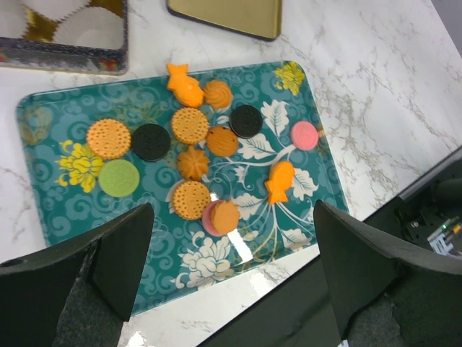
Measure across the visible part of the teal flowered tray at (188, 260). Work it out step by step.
Physical size ≈ 37.6 cm
Endpoints: (39, 214), (327, 147)
Apparent size = √((327 − 39)² + (214 − 147)²) = 296 px
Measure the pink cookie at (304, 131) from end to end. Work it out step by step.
Physical size ≈ 4.5 cm
Endpoints: (304, 121), (304, 150)
Apparent size = 150 − 121 = 29 px
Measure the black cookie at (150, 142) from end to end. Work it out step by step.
Physical size ≈ 4.4 cm
Endpoints: (132, 142), (170, 142)
Apparent size = 170 − 132 = 38 px
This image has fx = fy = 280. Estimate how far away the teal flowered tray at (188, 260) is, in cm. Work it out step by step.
Distance from the camera = focal length × physical size ÷ apparent size = 280 × 37.6 ÷ 296 = 35.6 cm
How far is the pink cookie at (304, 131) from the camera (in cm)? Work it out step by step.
Distance from the camera = focal length × physical size ÷ apparent size = 280 × 4.5 ÷ 29 = 43.4 cm
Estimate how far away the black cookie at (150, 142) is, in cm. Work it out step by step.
Distance from the camera = focal length × physical size ÷ apparent size = 280 × 4.4 ÷ 38 = 32.4 cm
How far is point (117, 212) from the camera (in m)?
0.33
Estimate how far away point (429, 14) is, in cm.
57.1
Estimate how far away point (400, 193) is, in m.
0.47
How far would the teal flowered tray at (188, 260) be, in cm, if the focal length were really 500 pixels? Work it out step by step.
Distance from the camera = focal length × physical size ÷ apparent size = 500 × 37.6 ÷ 296 = 63.5 cm
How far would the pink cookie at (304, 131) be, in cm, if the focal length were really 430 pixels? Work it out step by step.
Distance from the camera = focal length × physical size ÷ apparent size = 430 × 4.5 ÷ 29 = 66.7 cm
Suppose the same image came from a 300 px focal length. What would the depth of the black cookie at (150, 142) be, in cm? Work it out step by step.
Distance from the camera = focal length × physical size ÷ apparent size = 300 × 4.4 ÷ 38 = 34.7 cm
